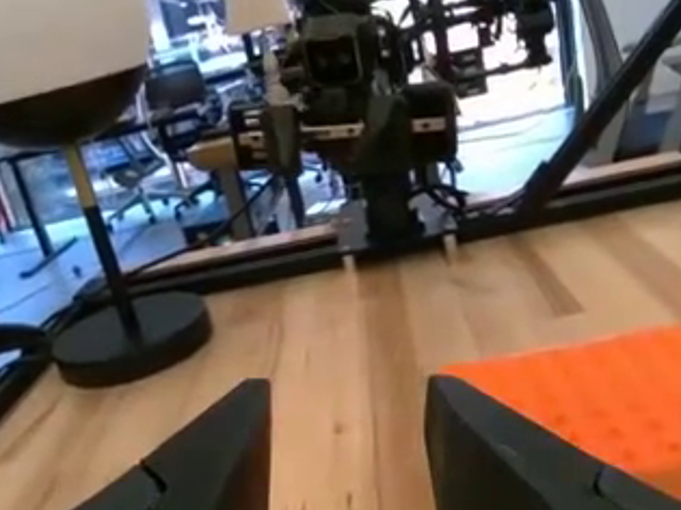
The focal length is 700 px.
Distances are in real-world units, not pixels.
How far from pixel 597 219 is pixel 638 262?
0.131 metres

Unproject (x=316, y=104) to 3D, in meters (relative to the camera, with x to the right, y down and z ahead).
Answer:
(-0.021, -0.123, 0.585)

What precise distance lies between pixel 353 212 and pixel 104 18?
0.390 m

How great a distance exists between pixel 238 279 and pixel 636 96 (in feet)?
1.451

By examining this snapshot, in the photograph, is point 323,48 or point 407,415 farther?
point 323,48

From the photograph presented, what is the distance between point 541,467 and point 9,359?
2.234 ft

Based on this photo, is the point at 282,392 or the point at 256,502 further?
the point at 282,392

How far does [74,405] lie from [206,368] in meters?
0.115

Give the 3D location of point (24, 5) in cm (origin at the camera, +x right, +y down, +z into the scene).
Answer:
(-23.4, -18.5, 50.9)

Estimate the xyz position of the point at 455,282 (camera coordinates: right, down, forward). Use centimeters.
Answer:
(10.4, 2.6, 65.7)

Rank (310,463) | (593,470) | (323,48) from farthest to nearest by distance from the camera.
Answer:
(323,48) → (310,463) → (593,470)

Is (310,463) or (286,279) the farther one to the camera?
(286,279)

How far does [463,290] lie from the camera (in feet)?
2.088

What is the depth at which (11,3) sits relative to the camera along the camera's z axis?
0.506 meters

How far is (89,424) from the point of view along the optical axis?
0.532 m

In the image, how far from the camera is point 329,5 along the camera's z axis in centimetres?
60.7

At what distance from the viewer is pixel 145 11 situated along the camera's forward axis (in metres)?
0.575

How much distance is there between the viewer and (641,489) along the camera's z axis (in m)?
0.070

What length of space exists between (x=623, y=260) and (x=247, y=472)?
1.982 ft

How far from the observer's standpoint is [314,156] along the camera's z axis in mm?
654

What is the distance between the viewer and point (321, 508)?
0.383 m

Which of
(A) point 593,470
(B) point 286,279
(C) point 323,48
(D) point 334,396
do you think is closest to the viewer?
(A) point 593,470

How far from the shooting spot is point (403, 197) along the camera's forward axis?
74.4 cm
